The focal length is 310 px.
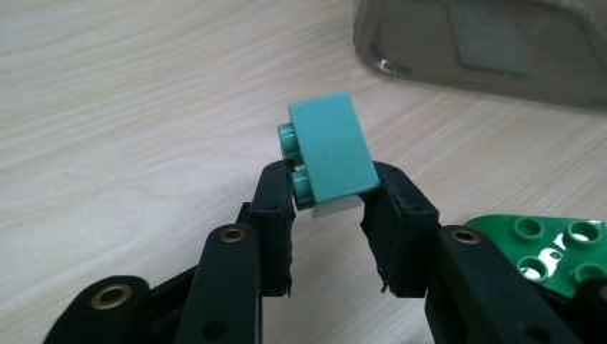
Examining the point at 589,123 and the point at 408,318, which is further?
the point at 589,123

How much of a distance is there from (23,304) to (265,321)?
0.298 feet

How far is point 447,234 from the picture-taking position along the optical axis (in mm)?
71

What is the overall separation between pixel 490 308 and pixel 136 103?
17.7 cm

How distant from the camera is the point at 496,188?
0.165m

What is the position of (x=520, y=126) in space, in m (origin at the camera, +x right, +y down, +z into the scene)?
(0.133, -0.028, 0.189)

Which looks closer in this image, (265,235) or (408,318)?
(265,235)

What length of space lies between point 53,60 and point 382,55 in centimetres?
19.5

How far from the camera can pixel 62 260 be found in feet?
0.409

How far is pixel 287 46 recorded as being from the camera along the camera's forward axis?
20.1cm

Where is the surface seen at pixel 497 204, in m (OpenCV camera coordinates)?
(0.101, 0.017, 0.161)

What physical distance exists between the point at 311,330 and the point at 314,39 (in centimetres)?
17.3

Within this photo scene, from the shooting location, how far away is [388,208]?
8.2 centimetres

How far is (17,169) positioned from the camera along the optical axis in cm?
14.1

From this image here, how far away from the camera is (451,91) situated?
0.198 meters

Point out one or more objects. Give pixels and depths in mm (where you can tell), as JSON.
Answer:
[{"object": "teal brick", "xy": [332, 146], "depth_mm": 91}, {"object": "clear plastic bin", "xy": [400, 43]}]

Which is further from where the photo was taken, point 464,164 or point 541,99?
point 541,99

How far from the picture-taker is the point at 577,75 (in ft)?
0.705
